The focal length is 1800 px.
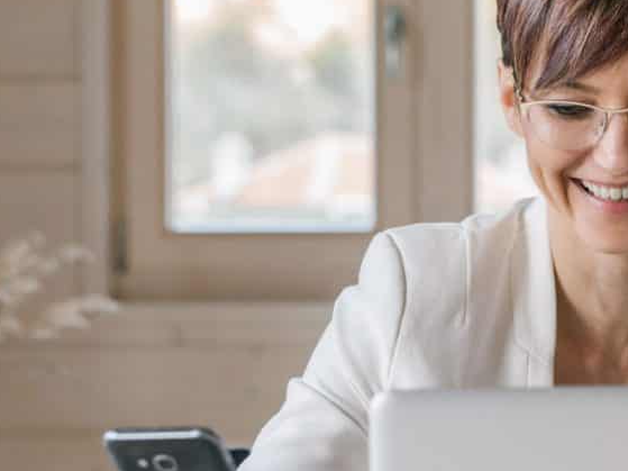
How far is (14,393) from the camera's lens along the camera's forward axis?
3.11 metres

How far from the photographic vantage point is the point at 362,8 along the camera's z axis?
3137mm

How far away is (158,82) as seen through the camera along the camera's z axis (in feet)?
10.4

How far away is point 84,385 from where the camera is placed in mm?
3090

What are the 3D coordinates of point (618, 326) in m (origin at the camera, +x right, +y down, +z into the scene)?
(0.29, 0.09, 1.71)

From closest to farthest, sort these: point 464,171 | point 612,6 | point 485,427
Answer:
1. point 485,427
2. point 612,6
3. point 464,171

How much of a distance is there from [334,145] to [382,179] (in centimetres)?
12

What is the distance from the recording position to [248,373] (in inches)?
120

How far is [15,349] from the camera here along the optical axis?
3.11 m

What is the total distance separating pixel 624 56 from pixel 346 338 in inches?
13.8

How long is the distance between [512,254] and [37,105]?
158 cm

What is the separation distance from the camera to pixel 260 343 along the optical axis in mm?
3055

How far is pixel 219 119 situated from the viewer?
319cm

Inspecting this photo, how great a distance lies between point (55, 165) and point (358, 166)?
513mm

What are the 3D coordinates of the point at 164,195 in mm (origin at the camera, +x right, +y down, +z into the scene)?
(-256, -70, 3161)

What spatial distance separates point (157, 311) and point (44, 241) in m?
0.23

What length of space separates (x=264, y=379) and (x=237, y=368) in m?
0.05

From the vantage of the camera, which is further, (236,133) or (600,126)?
(236,133)

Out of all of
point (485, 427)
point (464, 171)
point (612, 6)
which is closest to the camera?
point (485, 427)

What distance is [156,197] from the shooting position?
315 centimetres

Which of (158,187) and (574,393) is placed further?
(158,187)

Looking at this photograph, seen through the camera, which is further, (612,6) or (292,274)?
(292,274)

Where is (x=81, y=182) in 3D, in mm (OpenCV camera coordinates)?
(-390, -89, 3109)
